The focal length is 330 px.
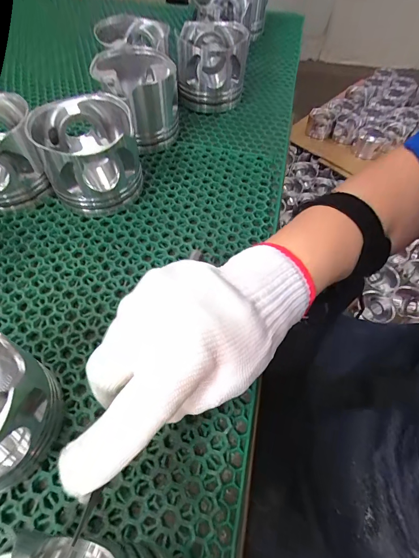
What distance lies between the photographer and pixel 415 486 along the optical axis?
0.790ft

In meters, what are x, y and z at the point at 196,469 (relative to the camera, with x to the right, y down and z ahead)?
(-0.009, 0.127, 0.216)

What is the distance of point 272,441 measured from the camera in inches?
14.64

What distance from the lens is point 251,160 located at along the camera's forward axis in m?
0.378

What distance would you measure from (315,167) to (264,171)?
834 mm

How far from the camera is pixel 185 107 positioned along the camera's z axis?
42.0cm

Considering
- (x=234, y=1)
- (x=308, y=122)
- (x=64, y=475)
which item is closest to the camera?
(x=64, y=475)

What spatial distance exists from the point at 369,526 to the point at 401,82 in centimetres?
155.1

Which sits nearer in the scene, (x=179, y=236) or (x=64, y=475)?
(x=64, y=475)

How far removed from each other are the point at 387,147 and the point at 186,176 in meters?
0.985

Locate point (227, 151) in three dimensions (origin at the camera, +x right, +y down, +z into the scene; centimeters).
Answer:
(2.1, -15.0, 38.5)

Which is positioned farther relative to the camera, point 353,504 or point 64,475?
point 353,504

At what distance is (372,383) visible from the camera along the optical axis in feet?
1.010

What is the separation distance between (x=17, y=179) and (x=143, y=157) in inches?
5.23

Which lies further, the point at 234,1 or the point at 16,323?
the point at 234,1

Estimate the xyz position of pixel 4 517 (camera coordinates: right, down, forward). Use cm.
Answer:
(-12.4, 14.5, 19.8)

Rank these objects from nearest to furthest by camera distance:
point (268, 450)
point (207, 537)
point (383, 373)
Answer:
point (207, 537), point (383, 373), point (268, 450)

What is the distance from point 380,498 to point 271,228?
0.806 ft

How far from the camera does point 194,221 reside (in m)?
0.327

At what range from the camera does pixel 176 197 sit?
0.342m

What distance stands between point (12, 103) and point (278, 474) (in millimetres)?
465

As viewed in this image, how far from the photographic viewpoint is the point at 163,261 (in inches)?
11.79

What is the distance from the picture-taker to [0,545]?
7.51 inches
